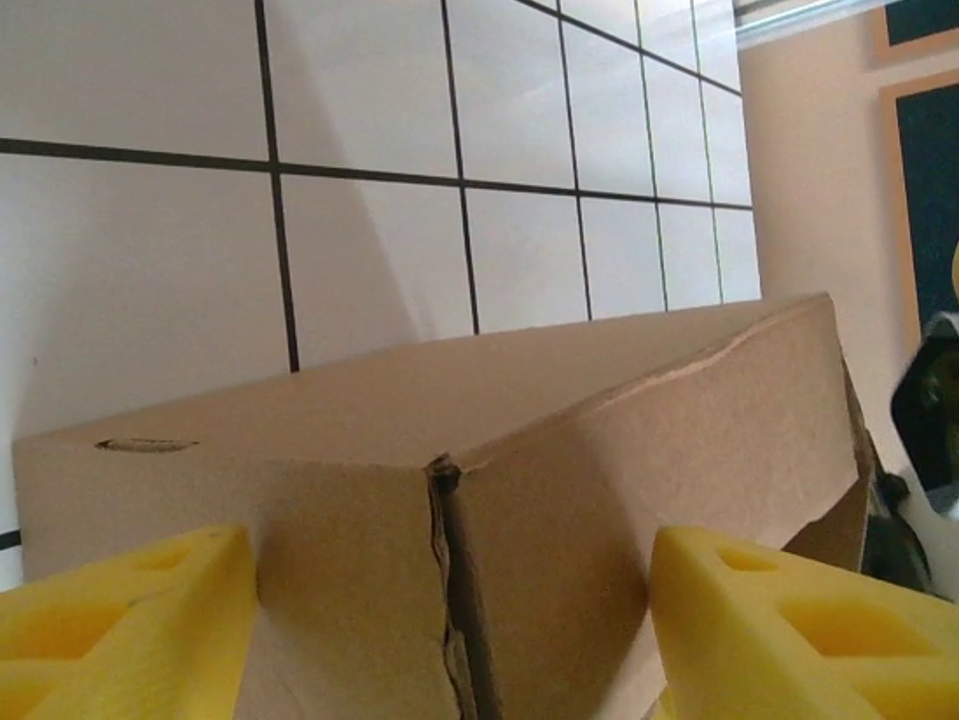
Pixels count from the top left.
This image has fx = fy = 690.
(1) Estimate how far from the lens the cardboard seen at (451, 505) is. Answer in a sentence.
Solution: The cardboard sits about 75 millimetres away.
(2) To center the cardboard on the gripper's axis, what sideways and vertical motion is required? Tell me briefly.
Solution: About 0 millimetres to the right and 19 millimetres up.
